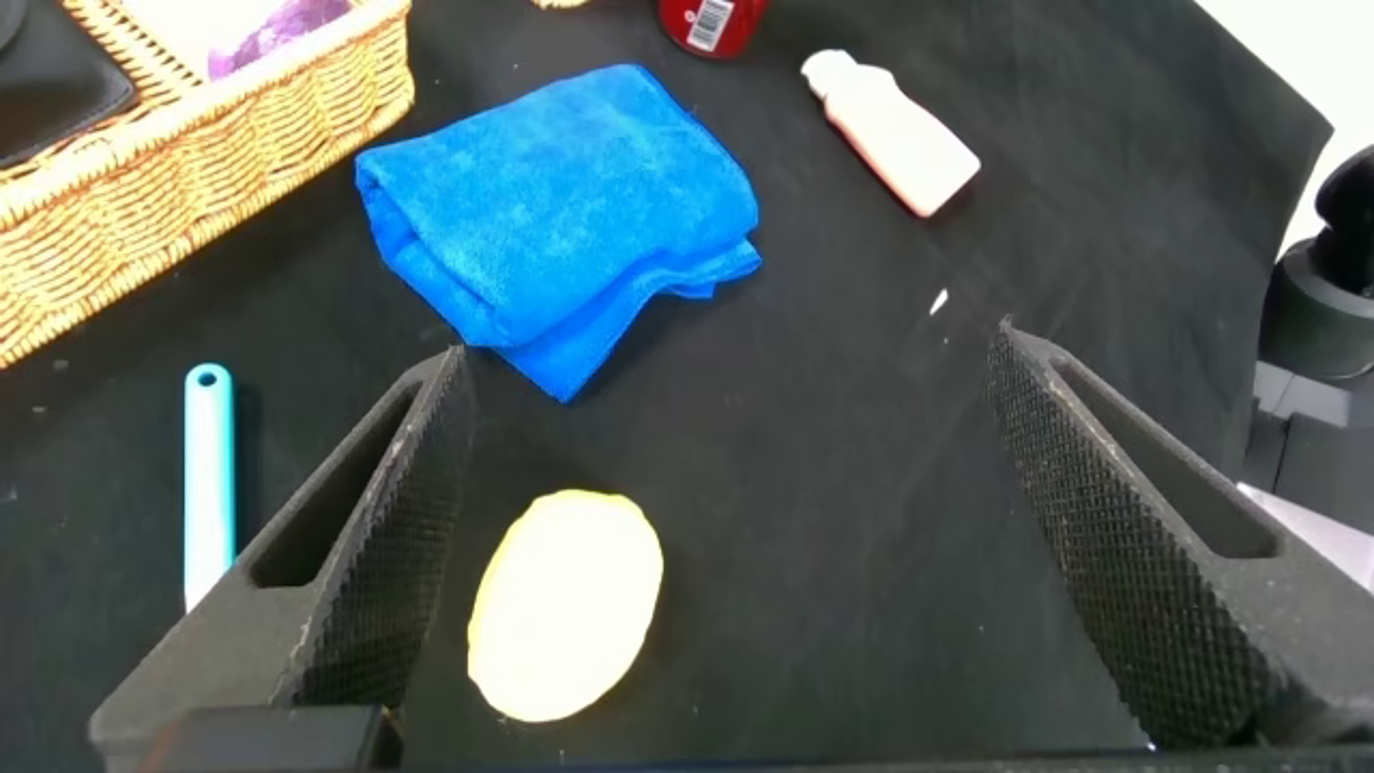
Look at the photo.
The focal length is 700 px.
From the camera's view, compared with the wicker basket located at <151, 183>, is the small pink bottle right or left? right
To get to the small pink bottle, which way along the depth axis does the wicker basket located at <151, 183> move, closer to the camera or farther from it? farther
